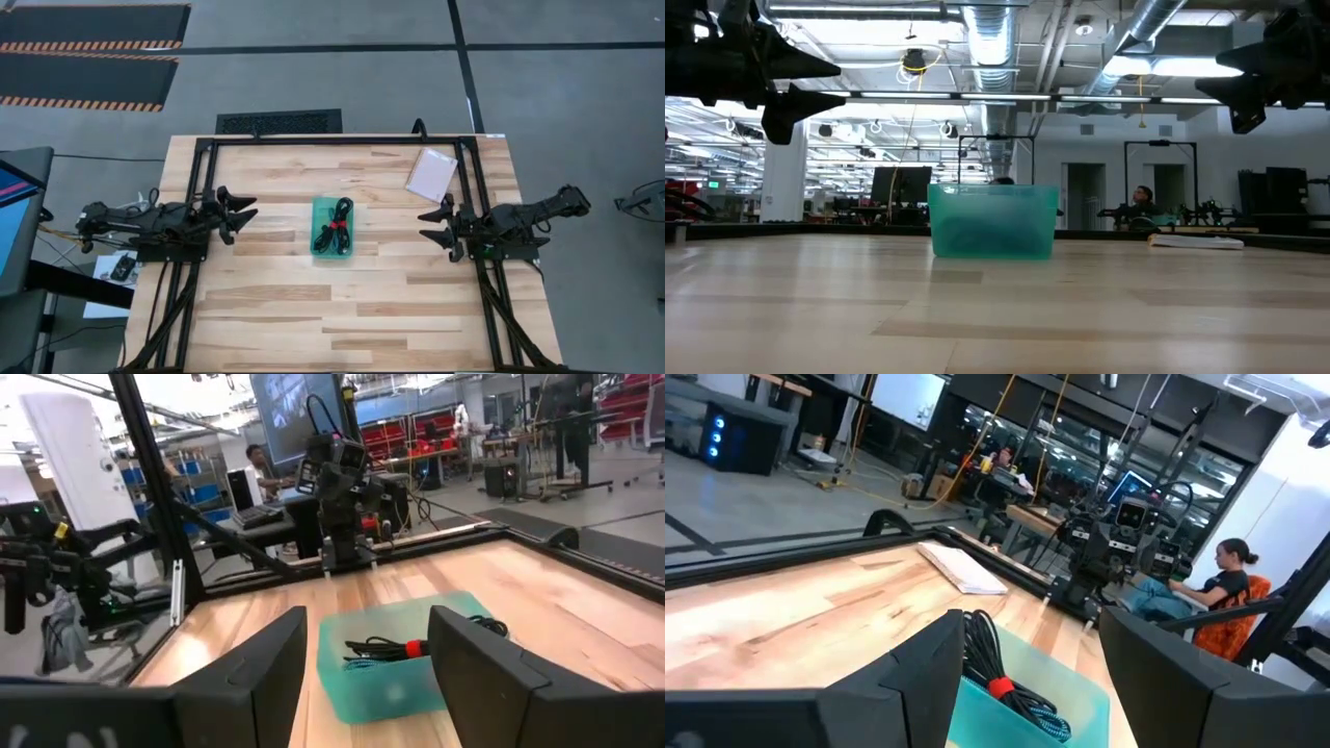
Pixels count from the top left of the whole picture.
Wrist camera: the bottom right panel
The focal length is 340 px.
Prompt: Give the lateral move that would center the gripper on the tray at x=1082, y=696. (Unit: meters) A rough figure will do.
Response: right by 0.08

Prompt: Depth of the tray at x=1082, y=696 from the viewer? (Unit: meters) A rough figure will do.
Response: 0.38

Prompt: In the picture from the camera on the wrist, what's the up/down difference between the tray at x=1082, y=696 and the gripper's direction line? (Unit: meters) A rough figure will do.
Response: down by 0.22

